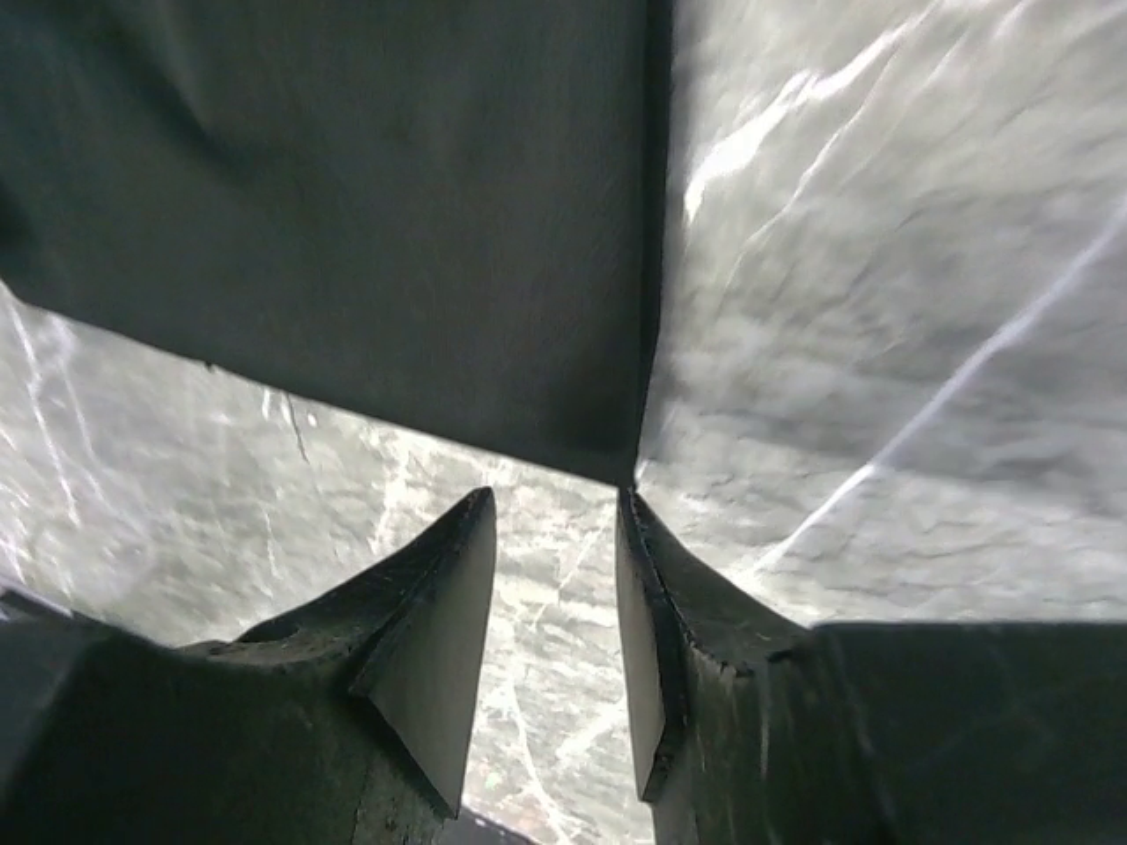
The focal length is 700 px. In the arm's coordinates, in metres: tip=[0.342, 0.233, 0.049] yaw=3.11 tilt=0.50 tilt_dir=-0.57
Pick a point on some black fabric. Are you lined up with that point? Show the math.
Black fabric: pixel (361, 206)
Going straight down, the gripper lands at: (610, 426)
Offset right in the picture ≈ -0.065 m
Offset up in the picture ≈ 0.047 m
Picture right, in the arm's axes = (cos(yaw), sin(yaw)) = (cos(3.11), sin(3.11)) = (-1.000, 0.032)
Picture up, in the arm's axes = (-sin(yaw), cos(yaw)) = (-0.032, -1.000)
Move = offset right * picture right + offset up * picture up = -0.065 * (-1.000, 0.032) + 0.047 * (-0.032, -1.000) = (0.063, -0.049) m
New position = tip + move = (0.342, 0.233) + (0.063, -0.049) = (0.405, 0.184) m
Length of the move = sqrt(0.063^2 + (-0.049)^2) = 0.080 m
Lined up (within 0.02 m)? 0.080 >= 0.02, so no
